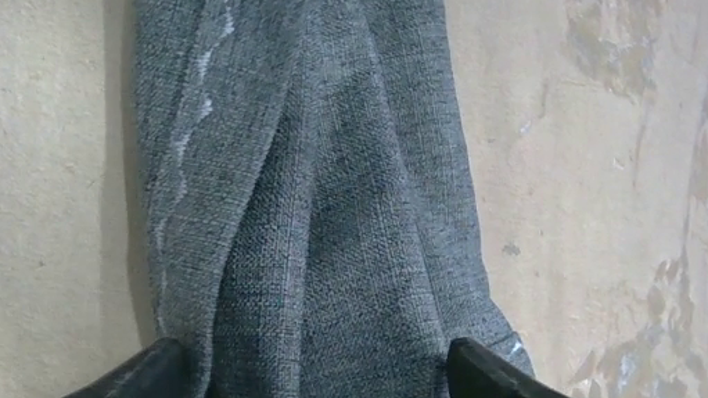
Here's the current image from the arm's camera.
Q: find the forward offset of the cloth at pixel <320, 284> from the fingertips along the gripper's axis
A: 21 millimeters
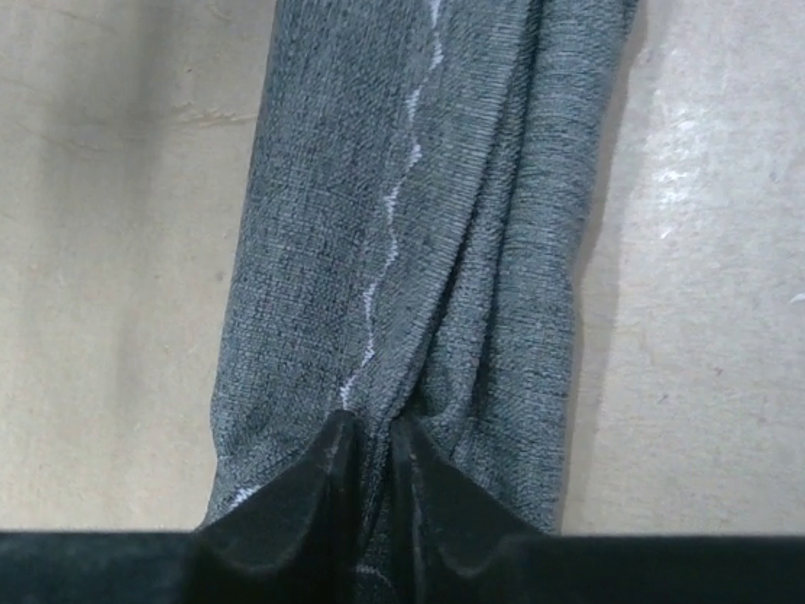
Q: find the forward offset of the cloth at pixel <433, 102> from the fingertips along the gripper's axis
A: 48 millimeters
